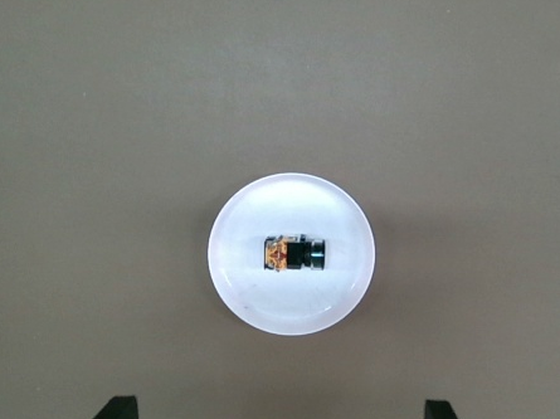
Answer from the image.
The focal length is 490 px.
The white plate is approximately 18.6 cm in width.
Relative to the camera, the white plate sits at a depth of 55.2 cm.
